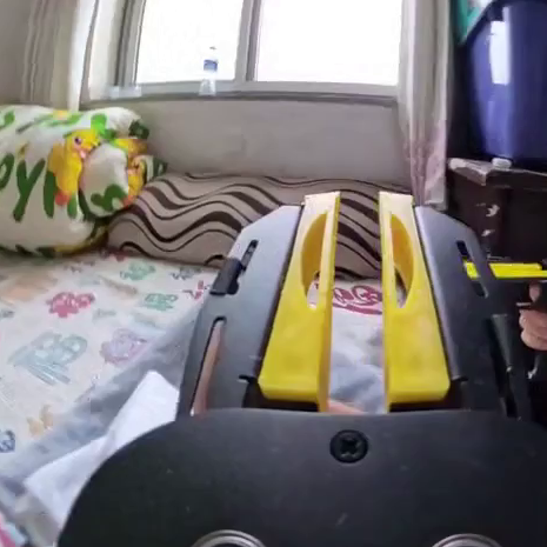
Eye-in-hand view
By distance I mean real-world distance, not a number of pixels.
Distance (point (x=146, y=288), point (x=397, y=11)):
146 cm
point (x=229, y=369) → point (x=251, y=177) length:
124 cm
point (x=397, y=11) compared to point (x=428, y=34), nearer:
Point (x=428, y=34)
nearest to cam (point (x=260, y=79)|point (x=426, y=25)):
Point (x=426, y=25)
measured distance point (x=428, y=34) to point (x=426, y=25):
3 cm
front-most of point (x=251, y=177), point (x=146, y=288):
Point (x=146, y=288)
point (x=229, y=369) distance from viewpoint:
8 cm
